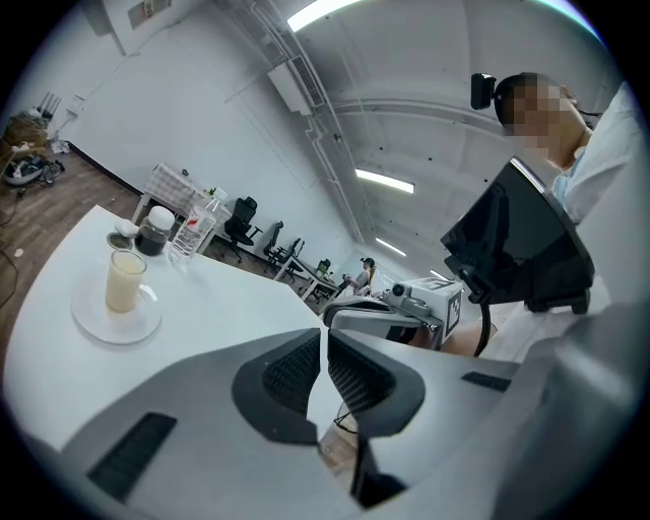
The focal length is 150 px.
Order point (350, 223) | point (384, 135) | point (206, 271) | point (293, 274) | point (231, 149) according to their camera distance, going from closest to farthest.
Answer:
point (206, 271), point (231, 149), point (384, 135), point (293, 274), point (350, 223)

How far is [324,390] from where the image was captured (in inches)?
13.08

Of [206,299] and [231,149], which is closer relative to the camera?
[206,299]

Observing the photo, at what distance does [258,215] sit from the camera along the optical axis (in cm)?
308.6

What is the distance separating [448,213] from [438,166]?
1283 mm

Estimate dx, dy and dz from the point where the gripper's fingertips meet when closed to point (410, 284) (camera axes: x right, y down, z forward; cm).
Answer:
(11.4, -1.5, 9.0)

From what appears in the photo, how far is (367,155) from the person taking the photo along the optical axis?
3.203 m

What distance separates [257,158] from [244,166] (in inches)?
11.49

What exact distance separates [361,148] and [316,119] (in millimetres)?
1325

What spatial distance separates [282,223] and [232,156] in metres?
1.762

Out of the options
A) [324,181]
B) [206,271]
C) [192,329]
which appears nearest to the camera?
[192,329]

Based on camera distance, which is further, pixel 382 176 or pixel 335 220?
pixel 335 220

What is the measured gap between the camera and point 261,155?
2488 mm

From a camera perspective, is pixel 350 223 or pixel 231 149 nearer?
pixel 231 149

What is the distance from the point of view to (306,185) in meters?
3.568

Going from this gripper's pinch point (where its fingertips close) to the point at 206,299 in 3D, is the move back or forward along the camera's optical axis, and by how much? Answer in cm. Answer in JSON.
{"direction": "forward", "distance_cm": 20.3}

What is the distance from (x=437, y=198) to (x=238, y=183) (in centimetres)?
409.4

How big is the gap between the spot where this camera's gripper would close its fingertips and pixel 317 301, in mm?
4304

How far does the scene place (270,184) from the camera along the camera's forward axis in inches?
115.43

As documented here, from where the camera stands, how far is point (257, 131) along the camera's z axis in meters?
2.170

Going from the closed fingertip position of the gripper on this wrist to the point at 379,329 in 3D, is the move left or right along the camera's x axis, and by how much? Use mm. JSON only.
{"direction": "right", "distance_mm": 46}

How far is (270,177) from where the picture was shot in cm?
285.0

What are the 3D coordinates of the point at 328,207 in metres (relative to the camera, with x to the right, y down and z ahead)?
(0.121, -1.513, 4.514)

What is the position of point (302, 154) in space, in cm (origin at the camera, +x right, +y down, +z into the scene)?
(-49.9, -229.9, 304.6)

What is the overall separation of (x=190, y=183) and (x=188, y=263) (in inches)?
71.88

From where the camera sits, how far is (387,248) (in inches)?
218.41

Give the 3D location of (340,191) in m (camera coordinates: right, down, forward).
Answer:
(0.410, -1.678, 3.700)
